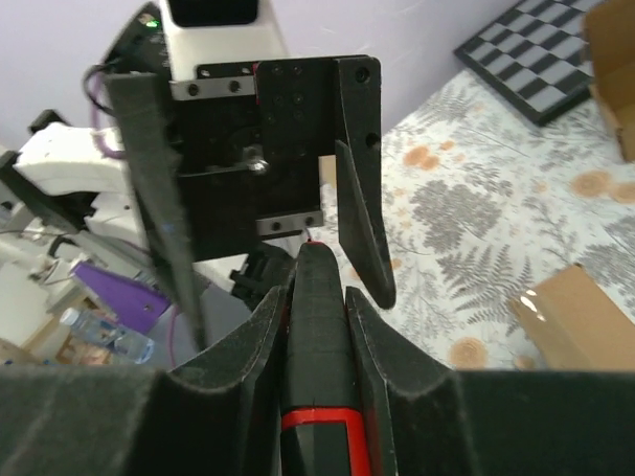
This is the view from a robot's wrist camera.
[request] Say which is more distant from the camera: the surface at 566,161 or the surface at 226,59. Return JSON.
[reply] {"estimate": "surface at 566,161"}
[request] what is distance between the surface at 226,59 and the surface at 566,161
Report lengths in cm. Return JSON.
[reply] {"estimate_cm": 44.9}
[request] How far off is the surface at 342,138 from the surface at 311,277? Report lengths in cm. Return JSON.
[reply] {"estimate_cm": 8.6}
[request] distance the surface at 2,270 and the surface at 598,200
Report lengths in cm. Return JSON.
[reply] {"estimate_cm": 251.5}
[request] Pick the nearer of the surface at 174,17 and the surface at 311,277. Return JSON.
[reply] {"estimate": "surface at 311,277"}
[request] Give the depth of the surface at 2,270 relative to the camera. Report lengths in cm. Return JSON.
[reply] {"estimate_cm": 207.4}
